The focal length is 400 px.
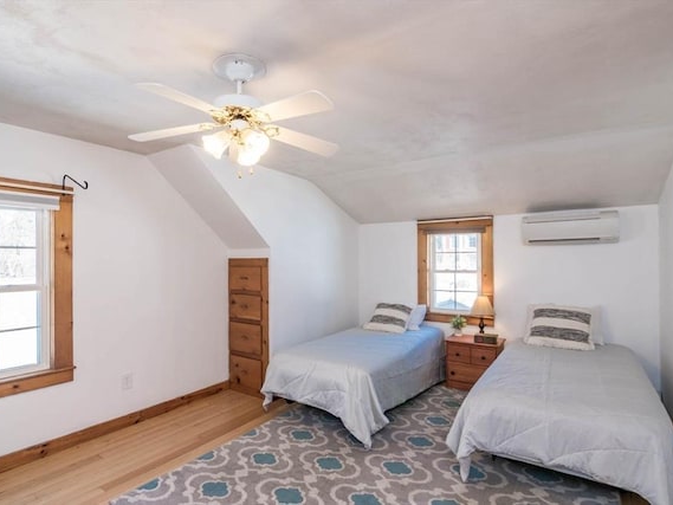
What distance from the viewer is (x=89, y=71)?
1.88 metres

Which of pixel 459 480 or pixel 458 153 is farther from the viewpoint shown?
pixel 458 153

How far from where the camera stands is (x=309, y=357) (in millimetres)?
3364

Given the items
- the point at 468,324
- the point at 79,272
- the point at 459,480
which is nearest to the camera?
the point at 459,480

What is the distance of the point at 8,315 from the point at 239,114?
2.38 meters

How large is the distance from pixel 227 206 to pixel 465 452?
2701mm

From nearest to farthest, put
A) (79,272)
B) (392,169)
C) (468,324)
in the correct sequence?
(79,272) < (392,169) < (468,324)

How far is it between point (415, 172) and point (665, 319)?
2.48m

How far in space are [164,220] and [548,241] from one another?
375 cm

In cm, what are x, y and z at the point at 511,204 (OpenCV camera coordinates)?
(180, -50, 413)

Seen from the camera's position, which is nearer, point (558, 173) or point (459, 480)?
point (459, 480)

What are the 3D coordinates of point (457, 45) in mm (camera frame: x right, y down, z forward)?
(513, -883, 1705)

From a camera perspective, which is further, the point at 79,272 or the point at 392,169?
the point at 392,169

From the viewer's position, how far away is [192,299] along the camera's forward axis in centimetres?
386

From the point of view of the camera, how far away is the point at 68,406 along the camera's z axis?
2.93 metres

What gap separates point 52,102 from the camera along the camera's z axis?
2.26 metres

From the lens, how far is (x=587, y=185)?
361cm

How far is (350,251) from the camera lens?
17.1ft

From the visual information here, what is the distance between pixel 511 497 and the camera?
2.34 m

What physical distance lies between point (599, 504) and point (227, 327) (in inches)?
132

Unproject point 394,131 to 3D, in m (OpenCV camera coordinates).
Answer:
(0.41, -0.86, 2.82)

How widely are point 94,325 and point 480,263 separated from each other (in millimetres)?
3904

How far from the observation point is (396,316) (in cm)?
449
